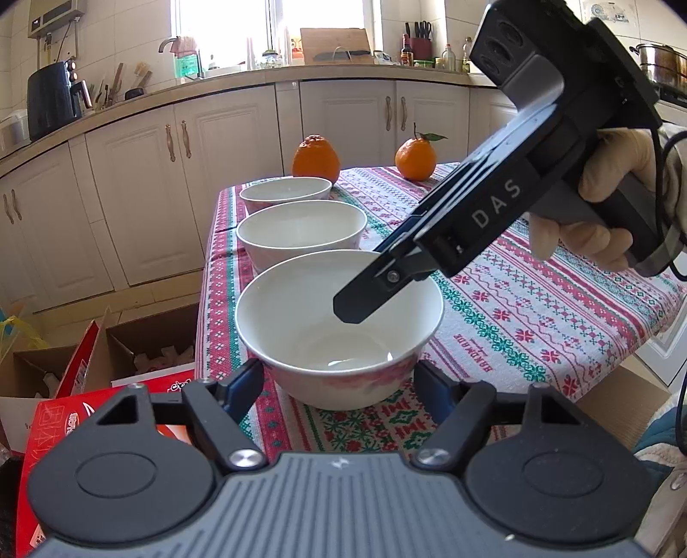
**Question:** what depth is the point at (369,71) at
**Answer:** The camera is 98.3 cm from the point at (369,71).

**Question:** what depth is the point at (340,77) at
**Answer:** The camera is 99.4 cm from the point at (340,77).

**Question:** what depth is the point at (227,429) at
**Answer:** The camera is 7.1 cm from the point at (227,429).

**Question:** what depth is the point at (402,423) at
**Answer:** The camera is 15.9 cm from the point at (402,423).

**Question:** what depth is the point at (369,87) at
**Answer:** The camera is 105.1 cm from the point at (369,87).

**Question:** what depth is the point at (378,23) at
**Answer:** The camera is 130.3 cm from the point at (378,23).

